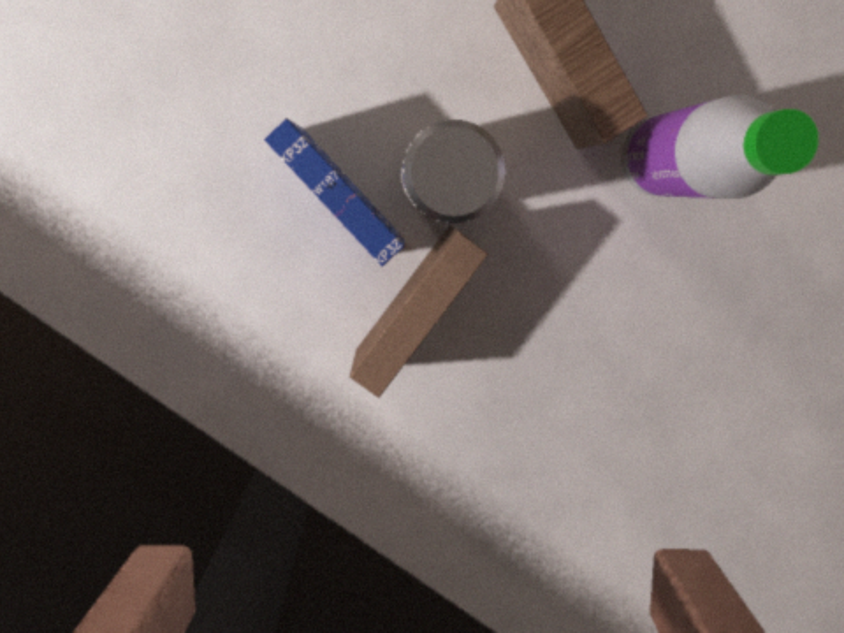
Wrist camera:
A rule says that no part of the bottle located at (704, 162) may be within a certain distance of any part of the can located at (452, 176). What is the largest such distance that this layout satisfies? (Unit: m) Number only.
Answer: 0.099
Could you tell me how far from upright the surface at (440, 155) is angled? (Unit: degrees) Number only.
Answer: 90
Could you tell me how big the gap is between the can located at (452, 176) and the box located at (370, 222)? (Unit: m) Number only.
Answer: 0.021
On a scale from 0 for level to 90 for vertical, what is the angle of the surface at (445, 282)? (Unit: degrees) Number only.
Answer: 0
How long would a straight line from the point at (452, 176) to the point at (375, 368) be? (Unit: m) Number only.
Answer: 0.131
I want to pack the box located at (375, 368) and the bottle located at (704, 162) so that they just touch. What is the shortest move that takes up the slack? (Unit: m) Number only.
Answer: 0.114
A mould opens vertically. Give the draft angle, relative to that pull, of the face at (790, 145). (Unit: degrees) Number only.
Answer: 90
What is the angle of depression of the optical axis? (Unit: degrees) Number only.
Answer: 80
